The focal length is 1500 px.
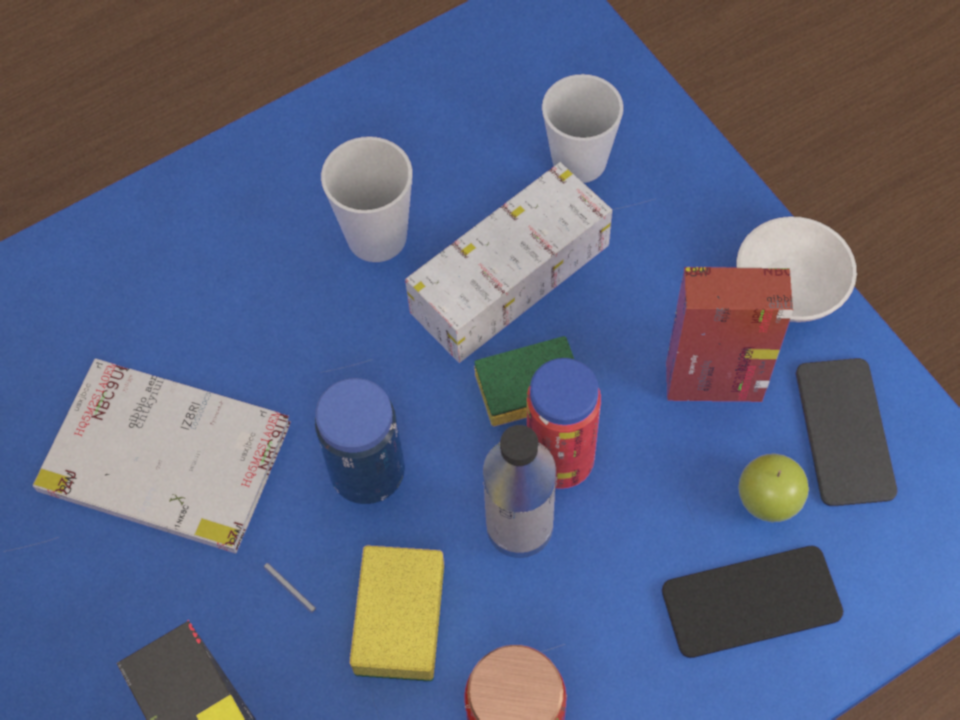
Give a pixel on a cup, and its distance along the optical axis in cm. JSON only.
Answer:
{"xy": [582, 118], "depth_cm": 149.9}

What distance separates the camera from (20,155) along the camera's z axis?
238.1 centimetres

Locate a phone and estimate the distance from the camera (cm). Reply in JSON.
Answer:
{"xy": [846, 432], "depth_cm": 136.6}

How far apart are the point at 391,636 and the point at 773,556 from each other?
0.34 meters

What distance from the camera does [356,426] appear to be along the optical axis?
1.25m

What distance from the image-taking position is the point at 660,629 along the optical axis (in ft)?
4.25

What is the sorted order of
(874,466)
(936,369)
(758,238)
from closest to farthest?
(874,466)
(758,238)
(936,369)

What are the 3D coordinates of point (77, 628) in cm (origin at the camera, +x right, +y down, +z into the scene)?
(-35.2, 23.5, 131.0)

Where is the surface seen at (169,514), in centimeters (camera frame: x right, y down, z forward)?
(-27.8, 13.8, 134.1)

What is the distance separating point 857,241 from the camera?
2.27m

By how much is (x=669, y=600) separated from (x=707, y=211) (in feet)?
1.33

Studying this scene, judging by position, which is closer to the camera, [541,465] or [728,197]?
[541,465]

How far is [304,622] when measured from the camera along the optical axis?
130.8 centimetres

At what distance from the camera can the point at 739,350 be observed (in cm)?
129.8

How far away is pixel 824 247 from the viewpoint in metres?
1.44

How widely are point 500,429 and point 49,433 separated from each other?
1.376ft

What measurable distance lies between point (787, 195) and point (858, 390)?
0.98m

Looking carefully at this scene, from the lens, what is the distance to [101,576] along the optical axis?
4.367 feet

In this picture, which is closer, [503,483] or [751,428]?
[503,483]
